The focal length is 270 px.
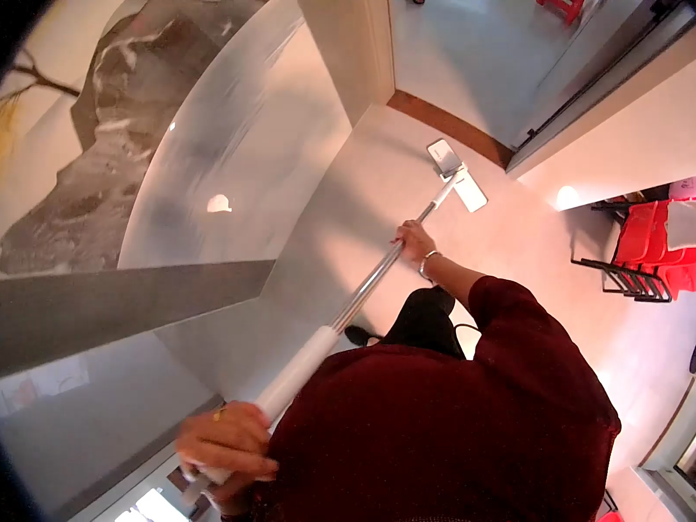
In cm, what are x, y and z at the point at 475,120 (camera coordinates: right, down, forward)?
(74.6, -85.2, 131.7)

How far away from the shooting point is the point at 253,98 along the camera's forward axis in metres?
0.60

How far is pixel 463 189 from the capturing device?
1.19 m

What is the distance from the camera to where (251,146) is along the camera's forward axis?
0.73m

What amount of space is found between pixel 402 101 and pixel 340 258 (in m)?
0.96

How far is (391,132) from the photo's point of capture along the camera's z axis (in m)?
1.31

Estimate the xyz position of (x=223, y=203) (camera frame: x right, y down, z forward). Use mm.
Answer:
(-378, -174, 739)

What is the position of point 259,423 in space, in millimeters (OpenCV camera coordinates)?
(-76, 134, 186)

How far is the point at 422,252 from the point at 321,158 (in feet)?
2.88

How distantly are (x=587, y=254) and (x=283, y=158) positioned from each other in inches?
60.86

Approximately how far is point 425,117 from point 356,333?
120.7 cm

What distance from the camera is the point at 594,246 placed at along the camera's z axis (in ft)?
3.24

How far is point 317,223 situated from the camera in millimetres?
1513

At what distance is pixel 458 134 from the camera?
1.20 meters

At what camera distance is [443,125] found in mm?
1230

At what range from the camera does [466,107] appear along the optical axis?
1.34 meters
